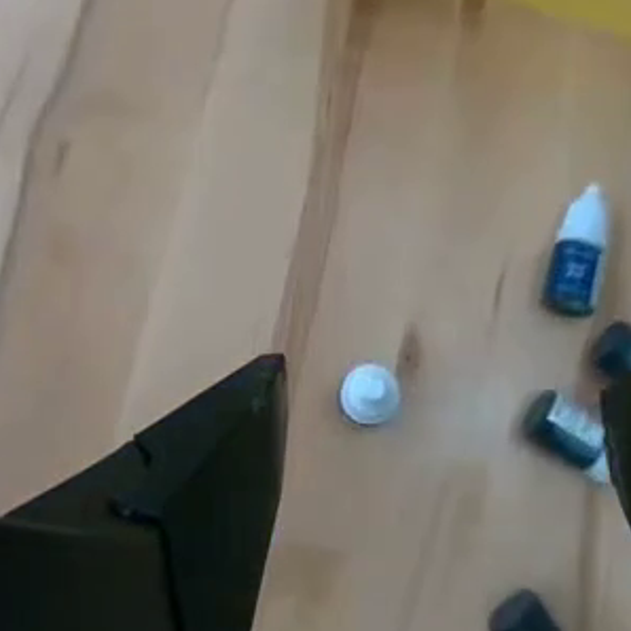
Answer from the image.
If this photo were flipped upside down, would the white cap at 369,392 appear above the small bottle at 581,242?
yes
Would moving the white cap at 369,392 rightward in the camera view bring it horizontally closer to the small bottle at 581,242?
yes
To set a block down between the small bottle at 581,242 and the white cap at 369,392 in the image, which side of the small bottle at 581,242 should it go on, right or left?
left
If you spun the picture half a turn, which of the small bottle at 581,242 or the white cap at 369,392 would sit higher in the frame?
the white cap
